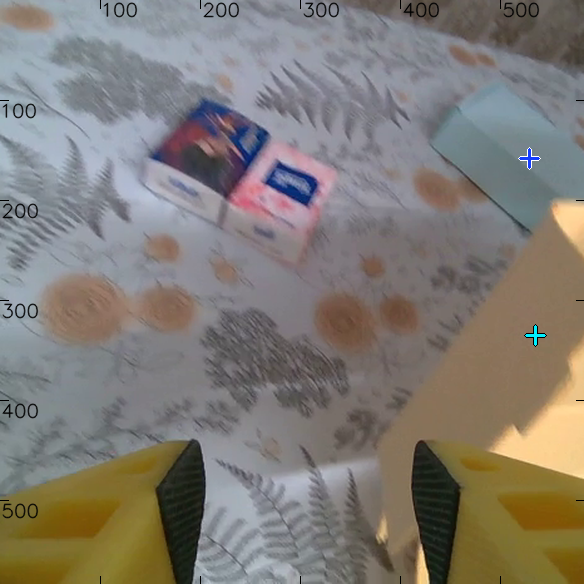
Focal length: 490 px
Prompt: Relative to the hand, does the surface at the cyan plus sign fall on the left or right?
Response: Right.

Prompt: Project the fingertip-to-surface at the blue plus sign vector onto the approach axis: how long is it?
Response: 34.8 cm.

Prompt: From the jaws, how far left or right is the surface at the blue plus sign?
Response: Right by 19.0 cm.

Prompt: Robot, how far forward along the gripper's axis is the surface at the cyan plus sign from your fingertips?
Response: 3.5 cm.

